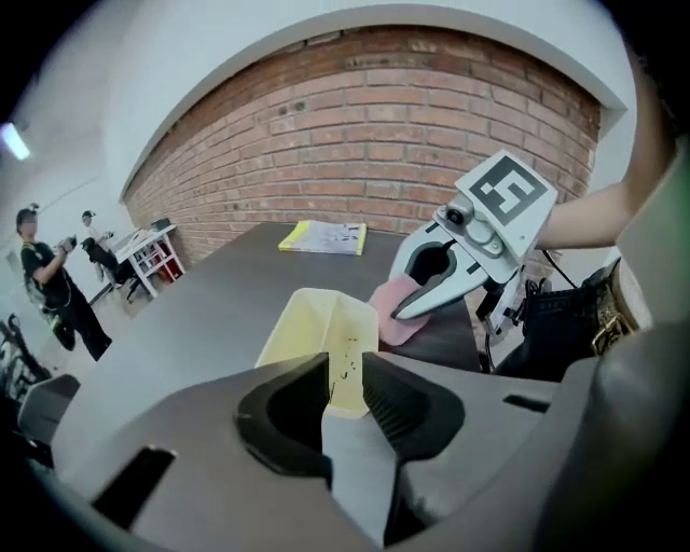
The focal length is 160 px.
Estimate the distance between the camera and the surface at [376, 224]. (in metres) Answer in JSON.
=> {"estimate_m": 0.585}
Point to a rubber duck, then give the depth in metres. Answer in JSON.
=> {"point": null, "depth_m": null}
